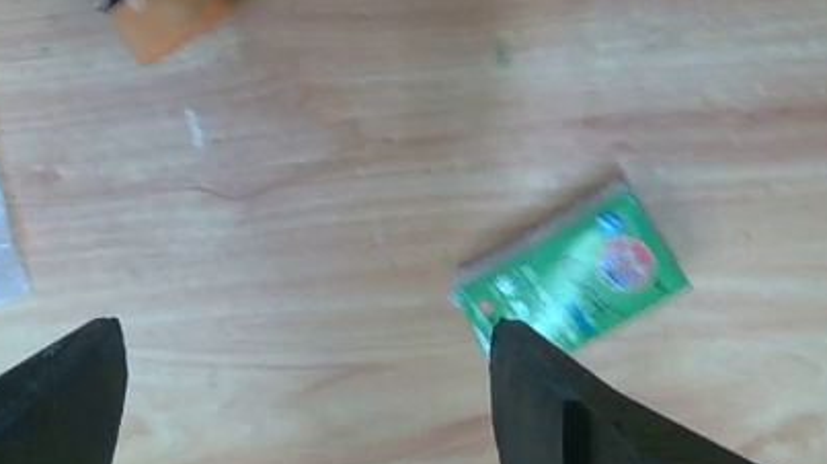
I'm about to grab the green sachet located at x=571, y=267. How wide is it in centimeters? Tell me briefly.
Side to side, the width of the green sachet located at x=571, y=267 is about 3.5 centimetres.

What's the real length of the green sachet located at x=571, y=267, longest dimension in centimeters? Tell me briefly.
Along its longest axis, the green sachet located at x=571, y=267 measures 5.7 centimetres.

